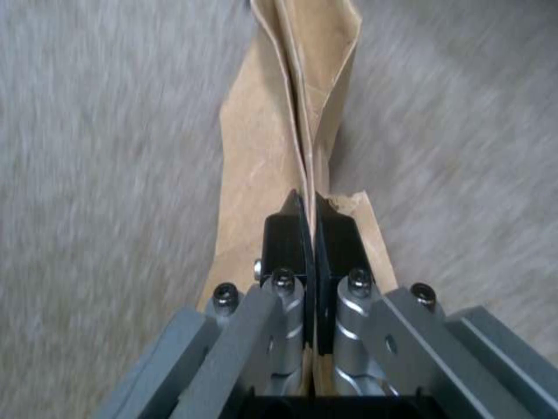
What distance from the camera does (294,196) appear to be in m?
0.136

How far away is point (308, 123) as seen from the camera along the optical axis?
13.9 centimetres

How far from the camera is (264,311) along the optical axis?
7.9 cm

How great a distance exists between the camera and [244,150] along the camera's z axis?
0.177m

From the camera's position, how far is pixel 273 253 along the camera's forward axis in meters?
0.106

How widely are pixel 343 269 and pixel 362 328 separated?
0.017m

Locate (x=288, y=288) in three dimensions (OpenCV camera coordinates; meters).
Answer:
(0.002, 0.019, 0.094)

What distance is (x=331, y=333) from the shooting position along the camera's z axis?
103mm

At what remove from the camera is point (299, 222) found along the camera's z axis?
121 millimetres

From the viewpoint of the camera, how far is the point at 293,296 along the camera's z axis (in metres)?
0.093

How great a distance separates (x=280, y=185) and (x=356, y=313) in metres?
0.087

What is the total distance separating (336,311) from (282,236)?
0.031 m

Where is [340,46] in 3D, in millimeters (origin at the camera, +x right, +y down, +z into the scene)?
(34, -71, 164)

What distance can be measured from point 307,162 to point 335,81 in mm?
43

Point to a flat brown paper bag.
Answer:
(290, 117)
